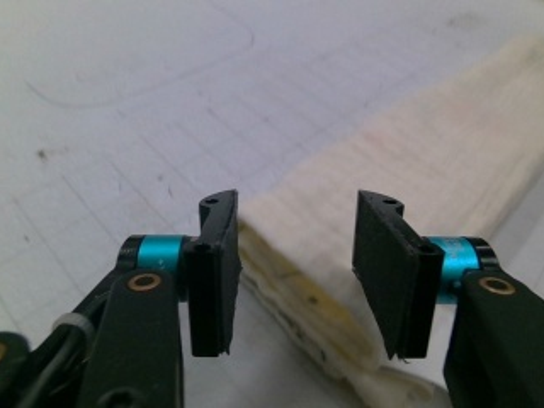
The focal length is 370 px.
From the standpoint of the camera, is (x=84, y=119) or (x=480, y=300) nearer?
(x=480, y=300)

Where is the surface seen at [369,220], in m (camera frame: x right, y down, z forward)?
(0.023, 0.004, 0.089)

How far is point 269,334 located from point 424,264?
0.07 m

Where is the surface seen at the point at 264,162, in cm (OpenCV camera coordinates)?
(-0.4, -2.0, 17.5)

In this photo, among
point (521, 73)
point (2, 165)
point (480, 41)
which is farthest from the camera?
point (480, 41)

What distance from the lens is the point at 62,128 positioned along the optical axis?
0.17 metres

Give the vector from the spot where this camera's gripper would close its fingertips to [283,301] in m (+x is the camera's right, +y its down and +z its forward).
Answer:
(-0.004, 0.026, 0.010)

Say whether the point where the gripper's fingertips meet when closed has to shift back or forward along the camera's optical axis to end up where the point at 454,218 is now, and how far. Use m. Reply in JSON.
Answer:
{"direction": "forward", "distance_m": 0.032}

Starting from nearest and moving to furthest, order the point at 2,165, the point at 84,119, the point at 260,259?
the point at 260,259
the point at 2,165
the point at 84,119

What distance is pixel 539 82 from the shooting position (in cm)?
23.7

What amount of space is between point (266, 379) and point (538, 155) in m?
0.17

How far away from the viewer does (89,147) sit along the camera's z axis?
162 mm

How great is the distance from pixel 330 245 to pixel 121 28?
20.7cm

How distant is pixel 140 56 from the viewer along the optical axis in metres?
0.21

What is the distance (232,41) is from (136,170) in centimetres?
12.9

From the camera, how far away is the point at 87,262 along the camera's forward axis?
128 mm

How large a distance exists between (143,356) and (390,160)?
0.454 ft

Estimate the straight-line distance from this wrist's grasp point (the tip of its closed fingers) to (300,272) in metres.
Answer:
0.02

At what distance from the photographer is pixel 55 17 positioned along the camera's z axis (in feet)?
0.74

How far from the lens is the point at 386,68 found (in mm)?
254

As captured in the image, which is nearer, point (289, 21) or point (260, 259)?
point (260, 259)

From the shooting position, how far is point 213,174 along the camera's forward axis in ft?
0.54

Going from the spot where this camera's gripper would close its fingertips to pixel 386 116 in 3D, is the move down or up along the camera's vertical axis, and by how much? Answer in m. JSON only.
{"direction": "up", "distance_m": 0.050}

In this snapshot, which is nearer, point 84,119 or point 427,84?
point 84,119

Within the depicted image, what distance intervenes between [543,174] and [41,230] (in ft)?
0.82

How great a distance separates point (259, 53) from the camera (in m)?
0.24

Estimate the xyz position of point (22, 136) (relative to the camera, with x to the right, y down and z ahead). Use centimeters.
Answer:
(-11.1, -3.0, 16.0)
